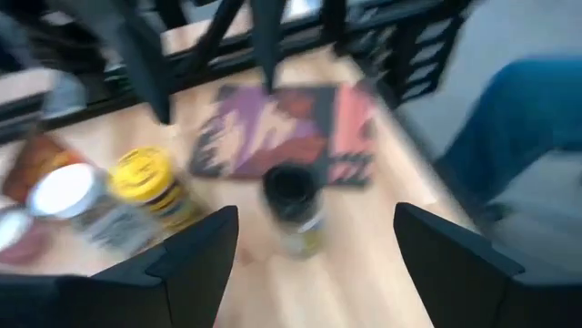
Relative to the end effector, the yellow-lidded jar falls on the left.
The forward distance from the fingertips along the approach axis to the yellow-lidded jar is 113 mm.
